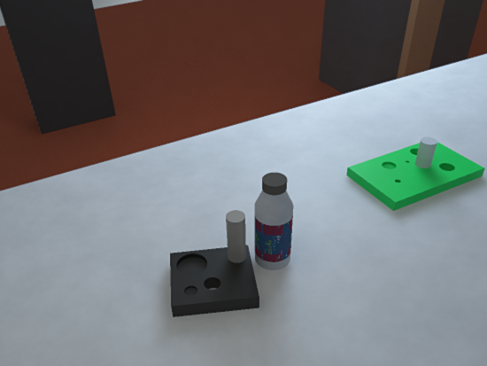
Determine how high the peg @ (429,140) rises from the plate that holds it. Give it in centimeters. 4.4 centimetres
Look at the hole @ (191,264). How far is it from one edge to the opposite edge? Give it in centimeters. 4.1 centimetres
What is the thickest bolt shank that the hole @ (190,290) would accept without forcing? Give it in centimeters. 1.7 centimetres
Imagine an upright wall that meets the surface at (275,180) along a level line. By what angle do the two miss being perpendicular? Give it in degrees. 0 deg
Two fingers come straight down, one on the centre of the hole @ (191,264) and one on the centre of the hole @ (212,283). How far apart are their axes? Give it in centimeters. 4.4 centimetres
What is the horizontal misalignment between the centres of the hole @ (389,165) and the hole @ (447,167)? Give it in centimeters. 8.9 centimetres
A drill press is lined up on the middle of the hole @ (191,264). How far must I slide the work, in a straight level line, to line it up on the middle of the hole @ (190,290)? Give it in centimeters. 4.6 centimetres
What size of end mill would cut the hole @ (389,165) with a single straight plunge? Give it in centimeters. 2.3 centimetres
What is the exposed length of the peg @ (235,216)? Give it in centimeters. 6.8 centimetres
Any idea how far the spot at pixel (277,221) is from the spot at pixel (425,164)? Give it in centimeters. 33.2 centimetres
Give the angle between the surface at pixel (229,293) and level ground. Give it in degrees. 0 deg
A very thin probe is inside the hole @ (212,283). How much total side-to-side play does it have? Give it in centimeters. 2.1 centimetres
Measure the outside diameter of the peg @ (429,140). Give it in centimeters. 2.5 centimetres
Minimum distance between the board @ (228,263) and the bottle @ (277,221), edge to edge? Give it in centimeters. 0.8 centimetres
